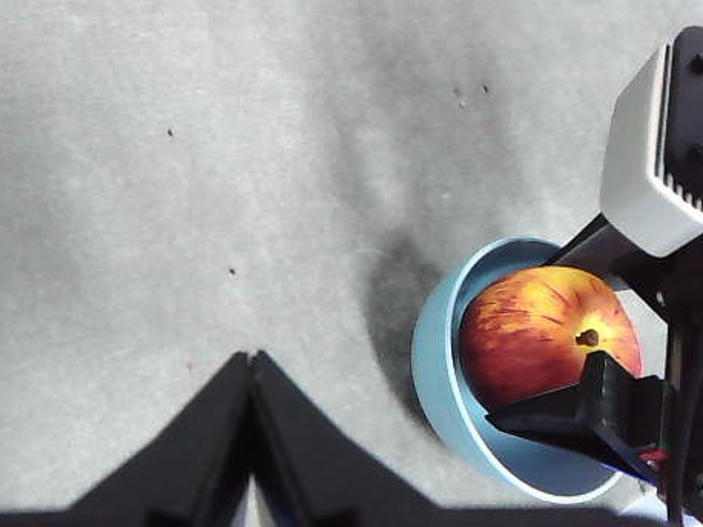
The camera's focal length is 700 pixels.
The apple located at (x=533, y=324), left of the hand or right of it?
It's right for the apple located at (x=533, y=324).
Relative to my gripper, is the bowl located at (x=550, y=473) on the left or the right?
Easy: right.
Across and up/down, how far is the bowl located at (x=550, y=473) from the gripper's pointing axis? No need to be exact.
To line the gripper up with the bowl located at (x=550, y=473) in its own frame, it should move 0.14 metres to the right and 0.15 metres down.
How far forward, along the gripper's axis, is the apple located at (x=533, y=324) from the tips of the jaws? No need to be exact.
About 0.16 metres along the axis.
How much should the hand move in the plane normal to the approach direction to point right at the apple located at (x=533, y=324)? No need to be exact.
Shift 0.12 metres to the right and 0.07 metres down.
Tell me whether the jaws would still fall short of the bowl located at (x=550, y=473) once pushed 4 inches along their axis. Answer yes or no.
yes
